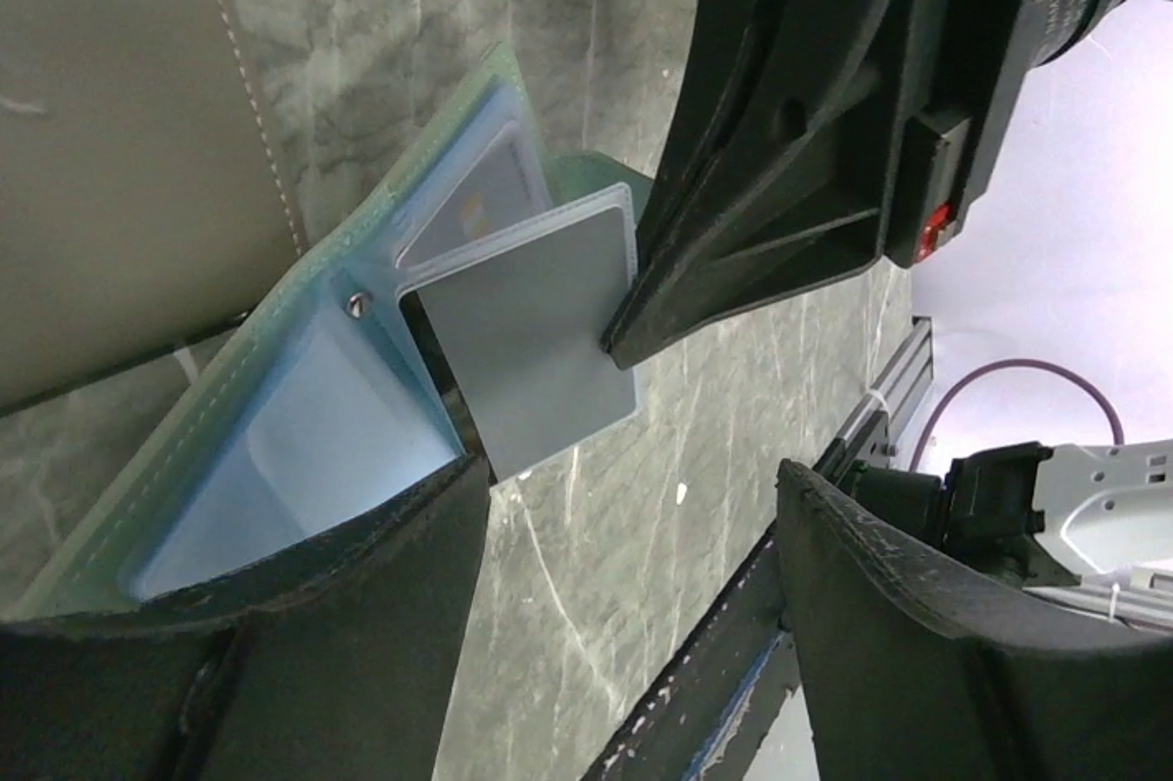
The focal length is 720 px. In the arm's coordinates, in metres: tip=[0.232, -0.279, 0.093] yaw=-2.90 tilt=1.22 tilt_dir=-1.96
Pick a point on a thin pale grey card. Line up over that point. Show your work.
Thin pale grey card: pixel (530, 341)
Where the gripper would land: (421, 449)
Error right in the picture ≈ 0.012 m
Error up in the picture ≈ 0.028 m
Picture right, in the arm's axes = (cos(yaw), sin(yaw)) = (cos(-2.90), sin(-2.90)) = (-0.971, -0.239)
Picture up, in the arm's axes = (-sin(yaw), cos(yaw)) = (0.239, -0.971)
Move = error right × picture right + error up × picture up = 0.012 × (-0.971, -0.239) + 0.028 × (0.239, -0.971) = (-0.005, -0.030) m
Goal = tip + move = (0.232, -0.279) + (-0.005, -0.030) = (0.227, -0.309) m
Length of the move = √((-0.005)² + (-0.030)²) = 0.030 m
Lined up before moving (within 0.02 m)? 0.030 ≥ 0.02, so no
